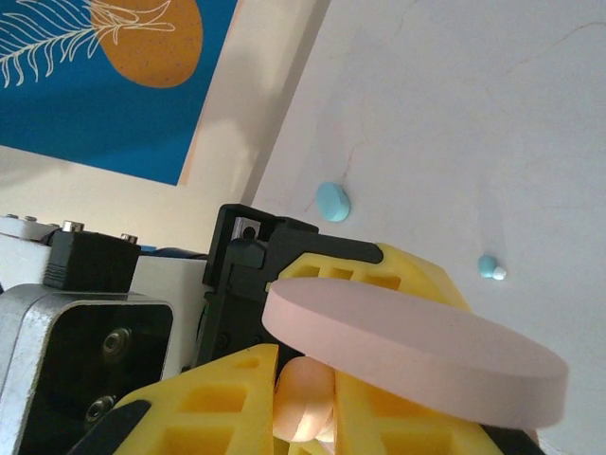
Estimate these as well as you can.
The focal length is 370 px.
- measured depth of the point at [358, 304]: 2.9 inches.
- line length the point at [171, 163] to the lid @ [417, 351]: 25.6 inches.
- the lid @ [417, 351] z-depth: 2.2 inches.
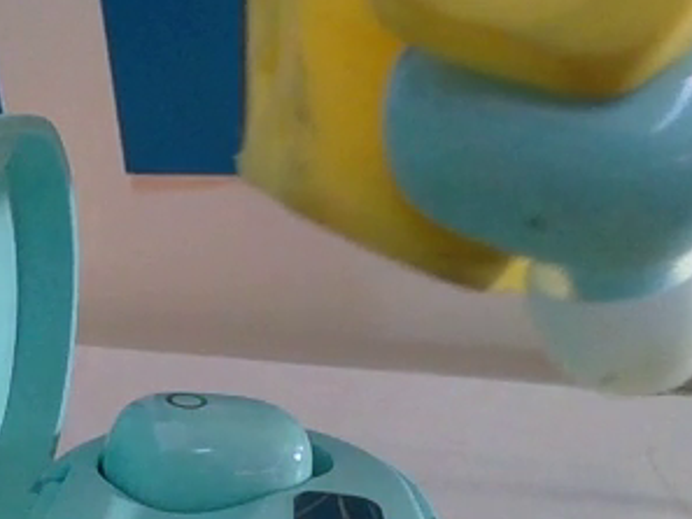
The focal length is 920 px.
- measured depth of the point at [113, 485]: 3.4 inches.
- line length the point at [644, 473] to the point at [273, 340]: 13.2 inches.
- the point at [299, 471] z-depth: 3.5 inches.
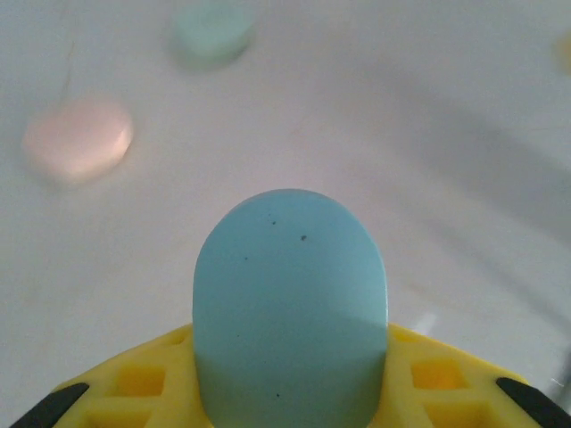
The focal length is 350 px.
- measured depth of the mint case @ [211, 31]: 10.0 inches.
- line length the pink case @ [78, 138] to the blue case @ [290, 294]: 7.7 inches.
- the blue case @ [290, 294] z-depth: 2.6 inches.
